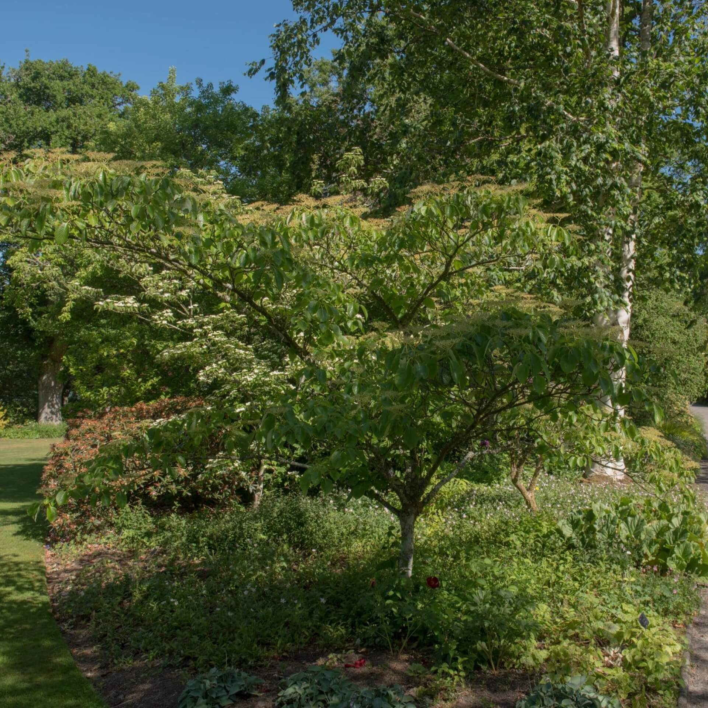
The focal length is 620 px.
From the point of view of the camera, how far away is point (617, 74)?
30.0 ft

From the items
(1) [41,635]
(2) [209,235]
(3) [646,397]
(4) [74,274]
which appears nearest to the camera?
(3) [646,397]

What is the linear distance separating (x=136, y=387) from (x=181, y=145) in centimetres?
726

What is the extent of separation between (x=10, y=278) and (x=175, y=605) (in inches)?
789

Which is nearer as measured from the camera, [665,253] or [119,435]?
[119,435]

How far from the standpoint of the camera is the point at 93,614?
5004mm

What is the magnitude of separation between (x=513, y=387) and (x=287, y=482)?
5.85 metres

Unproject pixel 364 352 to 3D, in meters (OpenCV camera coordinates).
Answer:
(0.06, -0.01, 3.39)

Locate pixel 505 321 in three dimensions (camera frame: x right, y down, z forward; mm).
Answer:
(624, -133, 2561)

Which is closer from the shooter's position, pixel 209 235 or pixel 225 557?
pixel 209 235

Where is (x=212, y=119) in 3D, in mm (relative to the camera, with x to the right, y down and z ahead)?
(-3380, -5616, 14844)

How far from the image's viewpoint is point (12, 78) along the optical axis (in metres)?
25.9

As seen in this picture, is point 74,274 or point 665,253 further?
point 74,274

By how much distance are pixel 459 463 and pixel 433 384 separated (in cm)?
145

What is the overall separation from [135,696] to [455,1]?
9881 millimetres

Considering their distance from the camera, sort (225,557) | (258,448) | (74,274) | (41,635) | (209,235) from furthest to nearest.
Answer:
1. (74,274)
2. (225,557)
3. (41,635)
4. (258,448)
5. (209,235)

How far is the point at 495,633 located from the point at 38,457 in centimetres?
1518

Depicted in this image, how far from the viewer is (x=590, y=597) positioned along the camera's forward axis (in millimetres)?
4348

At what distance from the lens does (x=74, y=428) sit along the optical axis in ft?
29.8

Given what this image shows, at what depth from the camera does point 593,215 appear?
785 centimetres

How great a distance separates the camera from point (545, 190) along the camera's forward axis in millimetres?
7777

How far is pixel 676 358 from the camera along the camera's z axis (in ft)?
45.7

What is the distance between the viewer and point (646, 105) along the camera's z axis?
8.60 m
